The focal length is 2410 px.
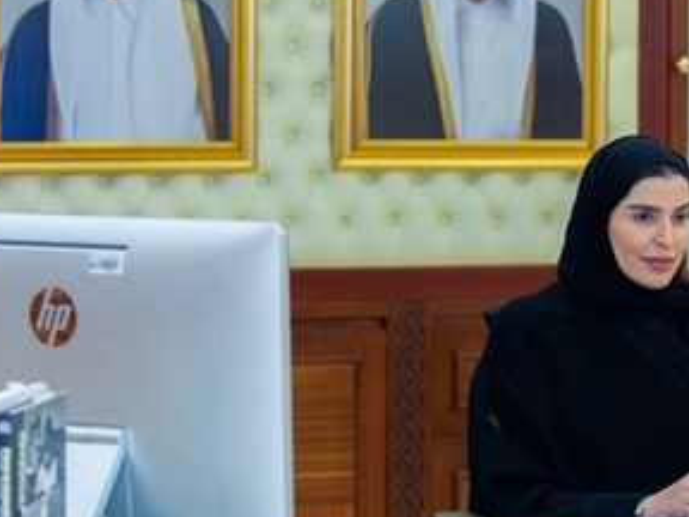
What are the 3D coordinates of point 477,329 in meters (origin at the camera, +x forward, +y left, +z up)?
(4.86, -0.27, -0.14)

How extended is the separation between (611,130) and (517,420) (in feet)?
3.97

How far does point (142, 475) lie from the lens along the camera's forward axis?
2555mm

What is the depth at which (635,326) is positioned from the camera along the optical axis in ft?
12.9

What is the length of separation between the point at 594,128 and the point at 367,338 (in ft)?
2.08

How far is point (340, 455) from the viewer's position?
4.84m

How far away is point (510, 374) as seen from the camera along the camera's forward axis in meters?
3.89

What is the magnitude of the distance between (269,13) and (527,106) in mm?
566

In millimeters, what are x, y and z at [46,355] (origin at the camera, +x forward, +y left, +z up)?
(2546, 312, -101)

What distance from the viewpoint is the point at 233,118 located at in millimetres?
4753

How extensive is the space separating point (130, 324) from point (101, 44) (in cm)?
228

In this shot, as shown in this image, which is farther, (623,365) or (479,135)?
(479,135)

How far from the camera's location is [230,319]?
96.9 inches

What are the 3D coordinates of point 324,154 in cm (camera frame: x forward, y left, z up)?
(480, 4, 21)

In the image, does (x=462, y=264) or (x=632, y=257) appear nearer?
(x=632, y=257)

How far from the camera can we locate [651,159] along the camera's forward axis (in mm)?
3893

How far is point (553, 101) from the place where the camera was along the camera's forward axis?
4.89 metres

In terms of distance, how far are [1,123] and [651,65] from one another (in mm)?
1323

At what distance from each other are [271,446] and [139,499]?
7.1 inches

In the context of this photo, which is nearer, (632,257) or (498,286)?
(632,257)

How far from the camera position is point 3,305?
255 centimetres

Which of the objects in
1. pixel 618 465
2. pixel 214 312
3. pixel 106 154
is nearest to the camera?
pixel 214 312

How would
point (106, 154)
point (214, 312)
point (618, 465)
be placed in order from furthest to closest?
point (106, 154) > point (618, 465) > point (214, 312)
